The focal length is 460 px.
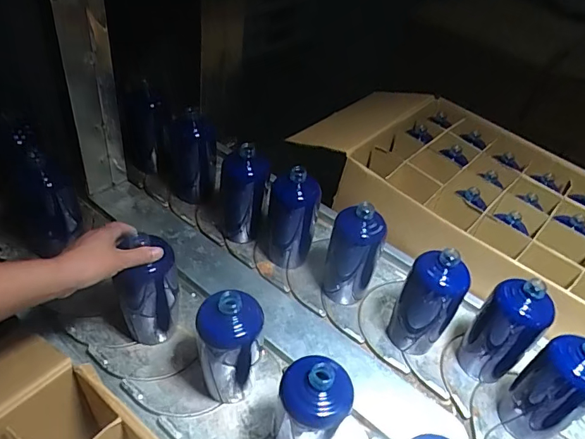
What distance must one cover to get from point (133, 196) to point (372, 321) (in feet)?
1.612

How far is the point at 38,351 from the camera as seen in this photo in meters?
0.563

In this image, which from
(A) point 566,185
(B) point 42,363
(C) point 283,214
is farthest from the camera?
(A) point 566,185

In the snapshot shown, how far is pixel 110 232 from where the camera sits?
0.567m

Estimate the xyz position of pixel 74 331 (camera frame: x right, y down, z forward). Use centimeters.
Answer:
(-31.6, 16.3, 67.2)

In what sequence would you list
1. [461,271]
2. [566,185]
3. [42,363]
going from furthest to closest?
[566,185], [461,271], [42,363]

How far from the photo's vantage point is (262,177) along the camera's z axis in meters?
0.847

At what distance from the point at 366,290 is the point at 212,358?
11.70 inches

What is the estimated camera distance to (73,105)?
2.466 ft

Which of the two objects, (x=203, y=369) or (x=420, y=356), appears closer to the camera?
(x=203, y=369)

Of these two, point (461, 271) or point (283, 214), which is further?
point (283, 214)

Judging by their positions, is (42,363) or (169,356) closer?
(42,363)

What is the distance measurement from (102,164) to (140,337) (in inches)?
13.26

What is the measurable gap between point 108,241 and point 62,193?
0.851ft

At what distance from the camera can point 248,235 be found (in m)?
0.848

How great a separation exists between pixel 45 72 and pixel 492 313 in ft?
2.467

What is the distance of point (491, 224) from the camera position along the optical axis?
2.674 ft

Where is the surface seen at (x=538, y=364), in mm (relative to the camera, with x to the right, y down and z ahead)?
(324, 190, 610)

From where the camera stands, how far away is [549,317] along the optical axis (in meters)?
0.611

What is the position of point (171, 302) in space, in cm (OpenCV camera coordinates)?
(-18.6, 12.8, 71.0)

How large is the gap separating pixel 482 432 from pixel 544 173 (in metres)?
0.562

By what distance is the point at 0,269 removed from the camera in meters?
0.444

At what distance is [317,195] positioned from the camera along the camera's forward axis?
75.2 cm
